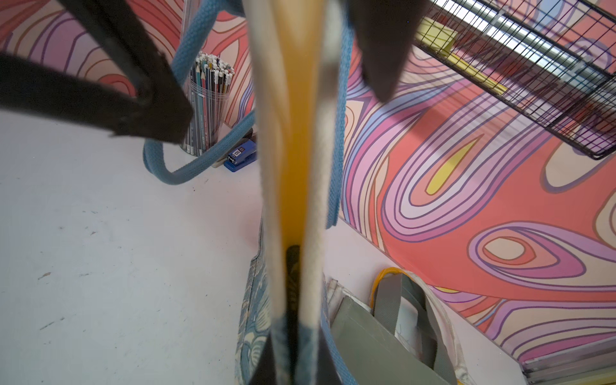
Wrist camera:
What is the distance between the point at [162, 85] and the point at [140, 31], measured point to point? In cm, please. 1.5 centimetres
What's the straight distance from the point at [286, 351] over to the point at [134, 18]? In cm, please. 10.7 centimetres
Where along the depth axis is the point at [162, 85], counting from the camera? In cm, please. 7.7 centimetres
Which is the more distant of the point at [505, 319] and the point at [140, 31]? the point at [505, 319]
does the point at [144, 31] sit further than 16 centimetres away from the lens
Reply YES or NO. NO
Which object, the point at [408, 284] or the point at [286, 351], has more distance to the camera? the point at [408, 284]
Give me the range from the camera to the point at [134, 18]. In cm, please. 6.7 centimetres
